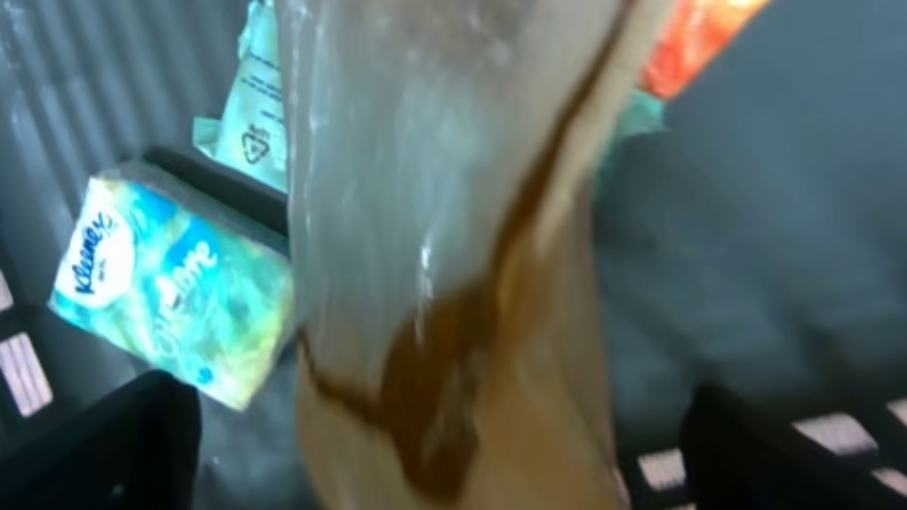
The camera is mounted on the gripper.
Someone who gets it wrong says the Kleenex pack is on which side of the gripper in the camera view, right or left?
right
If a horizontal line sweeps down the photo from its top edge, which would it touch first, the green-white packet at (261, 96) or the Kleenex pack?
the green-white packet
